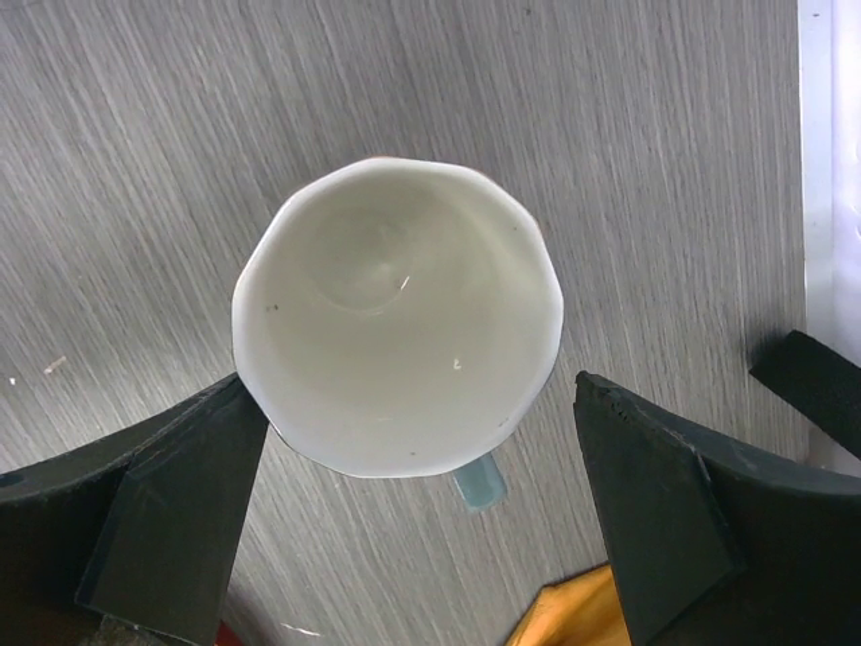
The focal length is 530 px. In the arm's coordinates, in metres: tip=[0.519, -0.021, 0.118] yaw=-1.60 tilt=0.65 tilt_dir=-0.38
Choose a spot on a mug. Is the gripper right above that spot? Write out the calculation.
Mug: at (396, 315)
Going straight down, the gripper lands at: (416, 385)
Gap right in the picture ≈ 0.006 m (as if seen from straight overhead; perspective puts the point's pixel left of the landing spot)
Gap up in the picture ≈ 0.006 m
Picture right, in the arm's axes = (cos(yaw), sin(yaw)) = (cos(-1.60), sin(-1.60)) = (-0.029, -1.000)
Picture up, in the arm's axes = (-sin(yaw), cos(yaw)) = (1.000, -0.029)
Move = gap right * picture right + gap up * picture up = 0.006 * (-0.029, -1.000) + 0.006 * (1.000, -0.029) = (0.006, -0.006) m
Target = tip + move = (0.519, -0.021) + (0.006, -0.006) = (0.525, -0.027) m
Length of the move = sqrt(0.006^2 + (-0.006)^2) = 0.008 m
Lined up (within 0.02 m)? 0.008 < 0.02, so yes
